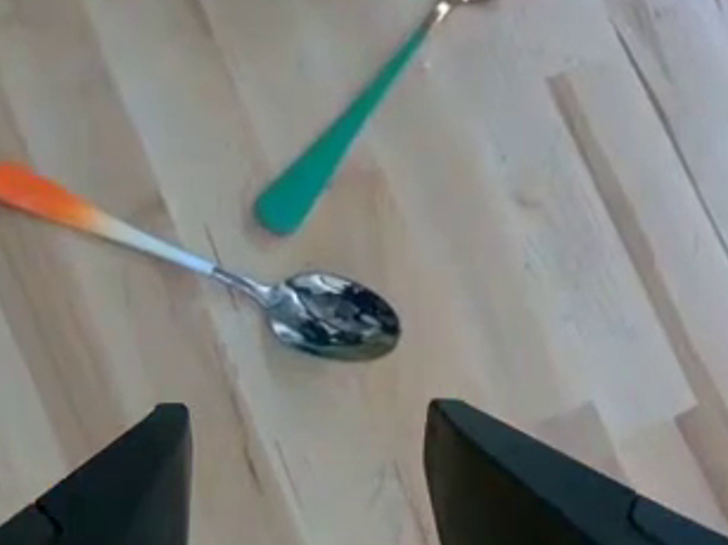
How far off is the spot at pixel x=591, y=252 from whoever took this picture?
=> It's roughly 0.349 meters from the lens.
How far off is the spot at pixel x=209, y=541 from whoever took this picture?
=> It's roughly 0.282 meters from the lens.
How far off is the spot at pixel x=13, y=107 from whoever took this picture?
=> It's roughly 0.299 meters from the lens.
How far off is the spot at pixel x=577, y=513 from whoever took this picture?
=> It's roughly 0.074 meters from the lens.
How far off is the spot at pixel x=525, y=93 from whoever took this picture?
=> It's roughly 0.358 meters from the lens.
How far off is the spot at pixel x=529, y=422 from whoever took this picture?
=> It's roughly 0.325 meters from the lens.
